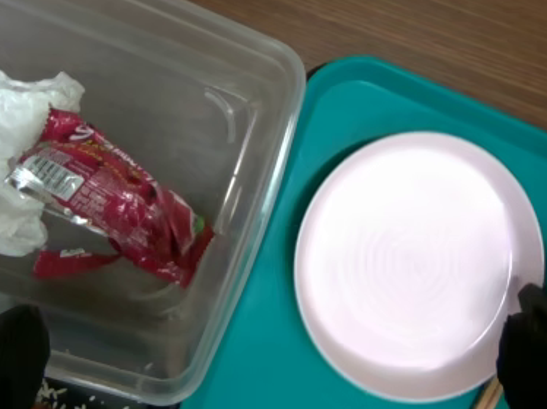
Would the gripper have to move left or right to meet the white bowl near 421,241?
right

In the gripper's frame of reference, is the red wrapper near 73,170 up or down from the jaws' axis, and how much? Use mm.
down: 41

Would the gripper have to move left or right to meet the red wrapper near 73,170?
left

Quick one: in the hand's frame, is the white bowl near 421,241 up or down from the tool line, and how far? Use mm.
down: 133

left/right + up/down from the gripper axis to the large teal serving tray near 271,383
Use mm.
left: 2, then down: 210

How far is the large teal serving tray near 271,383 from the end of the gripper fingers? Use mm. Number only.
263

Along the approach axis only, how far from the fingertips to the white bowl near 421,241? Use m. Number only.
0.217

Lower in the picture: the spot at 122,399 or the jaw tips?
the spot at 122,399

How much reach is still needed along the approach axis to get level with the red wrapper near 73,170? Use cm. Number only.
15.2

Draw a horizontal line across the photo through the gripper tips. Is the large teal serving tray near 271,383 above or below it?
below

